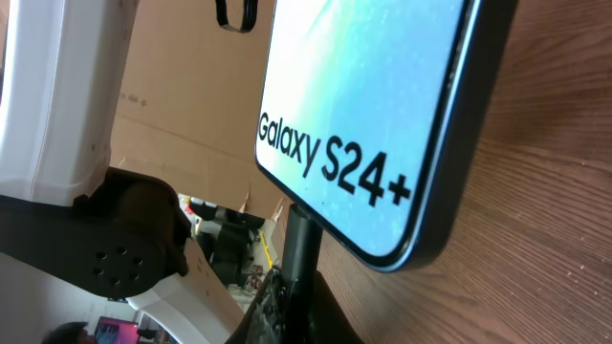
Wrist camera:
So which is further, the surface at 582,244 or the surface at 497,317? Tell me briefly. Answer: Looks like the surface at 497,317.
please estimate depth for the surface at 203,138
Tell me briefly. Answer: That's 81.1 cm.
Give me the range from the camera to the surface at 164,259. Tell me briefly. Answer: The camera is 23.3 cm from the surface at 164,259.
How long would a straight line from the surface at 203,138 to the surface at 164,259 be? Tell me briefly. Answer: Roughly 61.8 cm in a straight line.
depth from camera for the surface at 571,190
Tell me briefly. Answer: Estimated at 27.0 cm.
